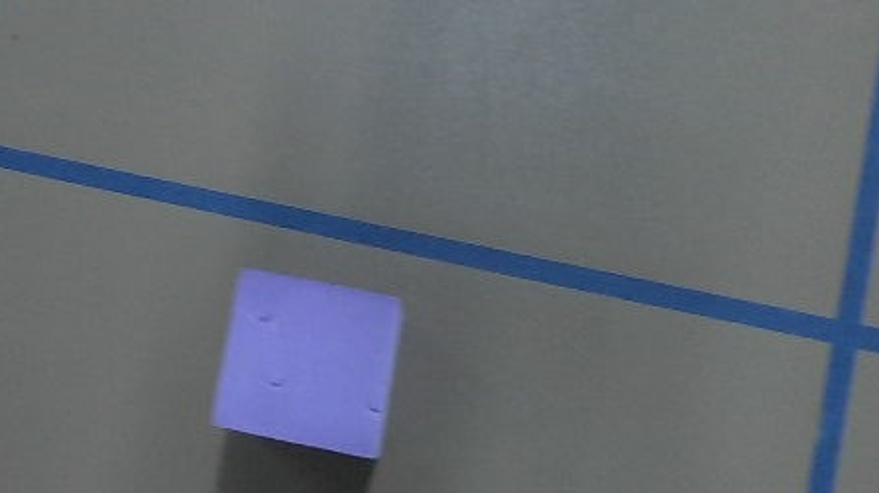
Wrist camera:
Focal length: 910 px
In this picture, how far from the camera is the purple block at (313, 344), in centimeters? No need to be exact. 34 cm
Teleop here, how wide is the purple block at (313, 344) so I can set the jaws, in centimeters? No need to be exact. 6 cm
